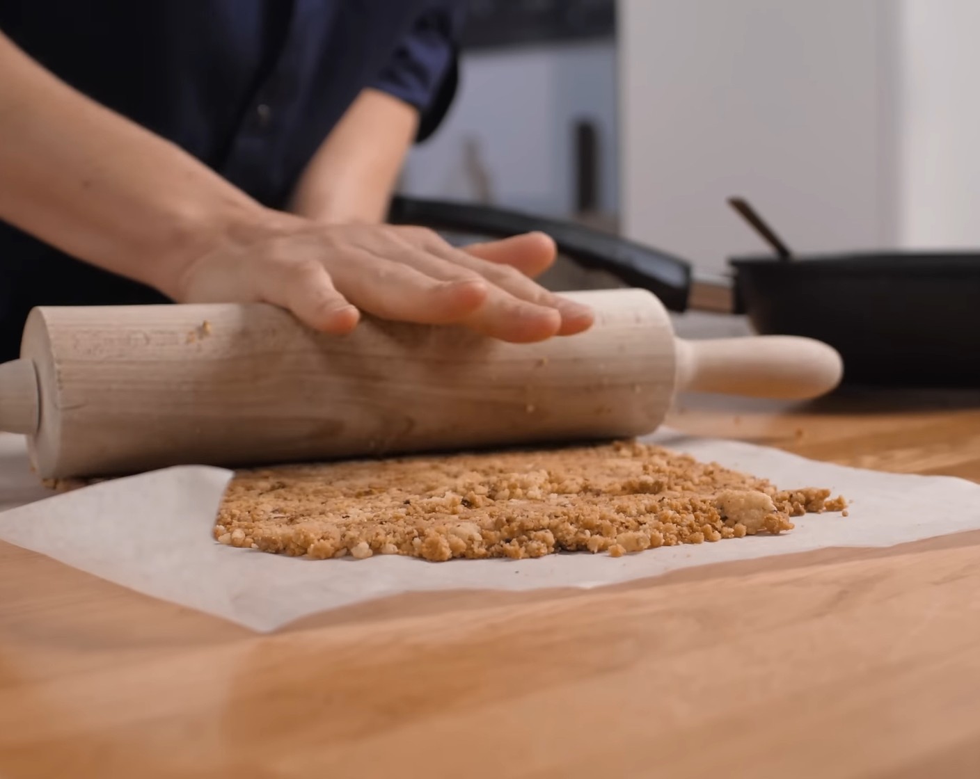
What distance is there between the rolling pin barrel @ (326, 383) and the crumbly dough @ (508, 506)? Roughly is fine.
12 cm
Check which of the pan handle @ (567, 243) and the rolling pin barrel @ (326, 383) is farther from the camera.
the pan handle
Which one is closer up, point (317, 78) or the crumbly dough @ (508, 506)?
the crumbly dough @ (508, 506)
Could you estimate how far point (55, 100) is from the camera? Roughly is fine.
80 cm
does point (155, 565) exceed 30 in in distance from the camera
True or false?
false
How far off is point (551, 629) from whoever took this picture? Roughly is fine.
52 cm
